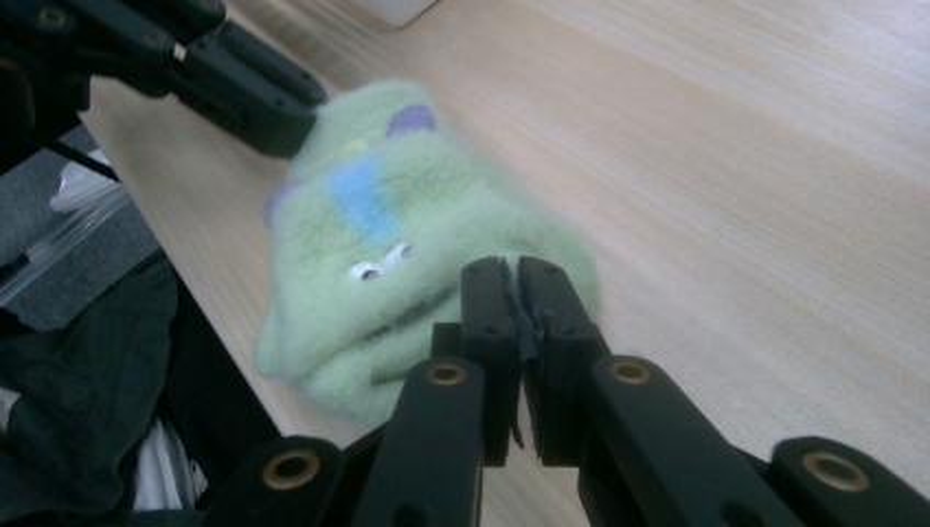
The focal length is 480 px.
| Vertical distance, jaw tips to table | 0.043 m. |
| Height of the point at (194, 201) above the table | 0.000 m. |
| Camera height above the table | 0.146 m. |
